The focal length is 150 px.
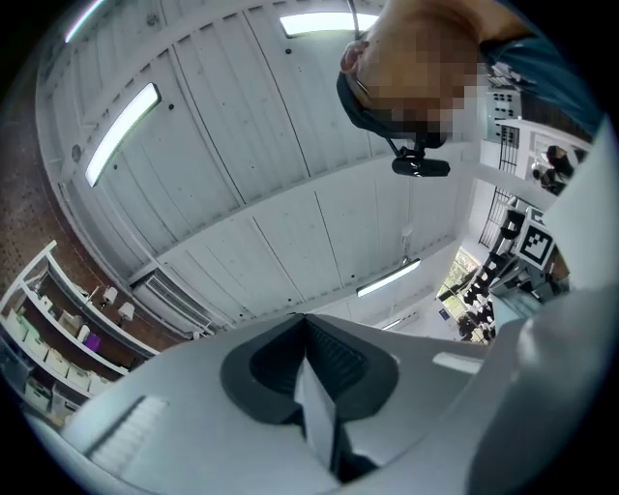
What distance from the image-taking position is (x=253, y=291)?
7.250 feet

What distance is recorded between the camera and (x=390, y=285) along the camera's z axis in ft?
9.574

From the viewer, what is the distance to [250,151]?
1203 mm

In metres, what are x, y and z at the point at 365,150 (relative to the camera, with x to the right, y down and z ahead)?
(0.641, -1.030, 1.371)

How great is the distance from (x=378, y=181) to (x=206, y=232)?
6.645 ft

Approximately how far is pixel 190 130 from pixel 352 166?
1603 mm

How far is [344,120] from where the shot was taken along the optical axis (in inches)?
46.36

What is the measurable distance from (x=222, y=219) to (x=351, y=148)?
4.933ft

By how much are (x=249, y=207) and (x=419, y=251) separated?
3073mm

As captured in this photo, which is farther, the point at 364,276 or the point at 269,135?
the point at 364,276

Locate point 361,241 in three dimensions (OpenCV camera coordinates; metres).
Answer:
(0.796, -0.051, 2.042)

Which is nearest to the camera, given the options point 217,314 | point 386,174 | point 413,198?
point 386,174

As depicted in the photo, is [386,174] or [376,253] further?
[376,253]

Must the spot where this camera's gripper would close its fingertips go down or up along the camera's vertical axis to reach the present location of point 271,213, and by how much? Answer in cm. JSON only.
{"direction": "up", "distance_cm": 40.5}

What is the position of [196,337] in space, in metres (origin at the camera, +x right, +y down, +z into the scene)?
(-1.910, 1.634, 1.951)

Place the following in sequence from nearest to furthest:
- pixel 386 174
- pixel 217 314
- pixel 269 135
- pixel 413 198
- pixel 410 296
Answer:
pixel 269 135, pixel 386 174, pixel 413 198, pixel 217 314, pixel 410 296

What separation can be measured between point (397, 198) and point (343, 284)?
1.642m

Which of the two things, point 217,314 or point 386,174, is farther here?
point 217,314

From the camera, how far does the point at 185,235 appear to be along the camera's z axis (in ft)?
4.912

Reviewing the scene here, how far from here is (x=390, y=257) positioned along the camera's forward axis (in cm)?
237.6

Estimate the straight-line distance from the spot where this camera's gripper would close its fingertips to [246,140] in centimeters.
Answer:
156.0

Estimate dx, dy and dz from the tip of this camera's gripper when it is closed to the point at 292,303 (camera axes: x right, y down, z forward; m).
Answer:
(-0.253, 1.004, 2.425)

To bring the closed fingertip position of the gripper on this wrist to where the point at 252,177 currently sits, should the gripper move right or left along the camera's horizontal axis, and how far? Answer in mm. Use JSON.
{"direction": "left", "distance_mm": 539}

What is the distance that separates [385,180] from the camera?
62.76 inches

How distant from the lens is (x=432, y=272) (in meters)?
3.122

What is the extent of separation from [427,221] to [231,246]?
10.191 feet

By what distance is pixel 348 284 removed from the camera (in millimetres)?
2540
